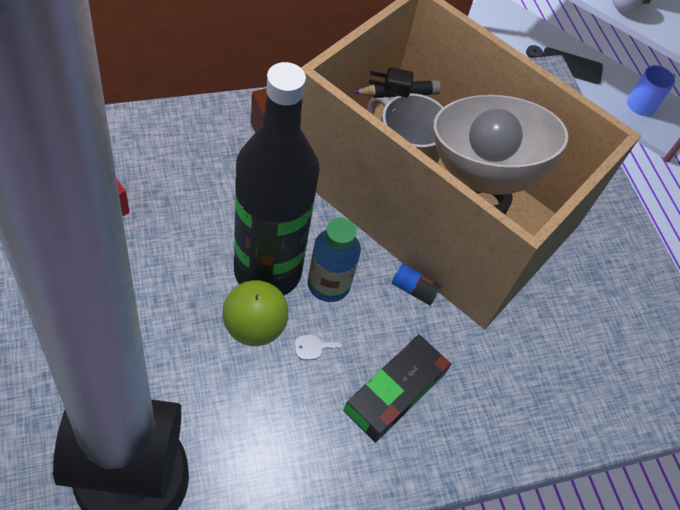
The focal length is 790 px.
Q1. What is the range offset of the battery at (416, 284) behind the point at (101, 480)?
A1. 248 mm

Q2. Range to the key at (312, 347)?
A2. 827 mm

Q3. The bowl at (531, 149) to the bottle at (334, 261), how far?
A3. 254 mm

